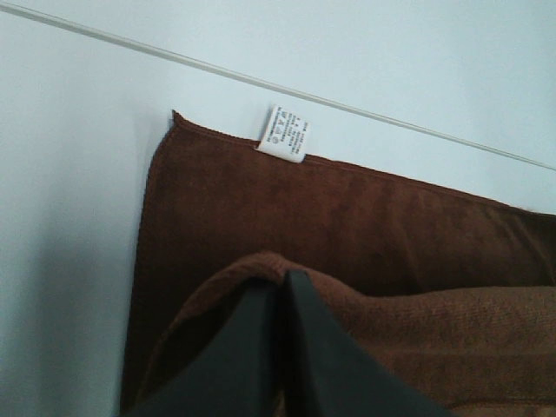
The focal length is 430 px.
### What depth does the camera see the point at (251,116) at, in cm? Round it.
23 centimetres

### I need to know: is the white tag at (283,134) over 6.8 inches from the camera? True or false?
true

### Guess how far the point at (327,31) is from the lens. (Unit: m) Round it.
0.28 metres

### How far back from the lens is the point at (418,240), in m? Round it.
0.27 metres

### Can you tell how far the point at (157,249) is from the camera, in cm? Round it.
19 centimetres

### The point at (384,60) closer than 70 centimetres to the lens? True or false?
true

